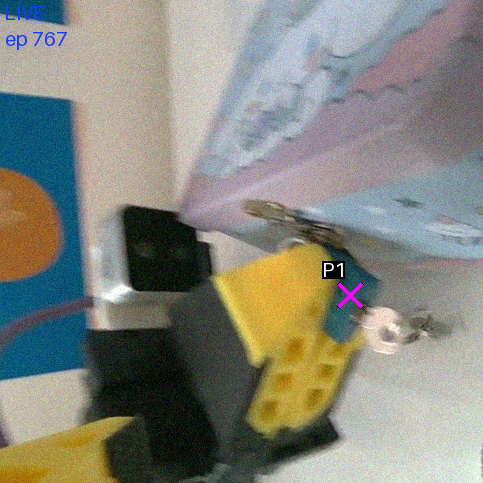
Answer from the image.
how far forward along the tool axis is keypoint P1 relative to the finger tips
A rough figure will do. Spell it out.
fifty-eight millimetres
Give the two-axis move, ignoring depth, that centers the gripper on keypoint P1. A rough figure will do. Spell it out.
right by eleven millimetres and up by two millimetres
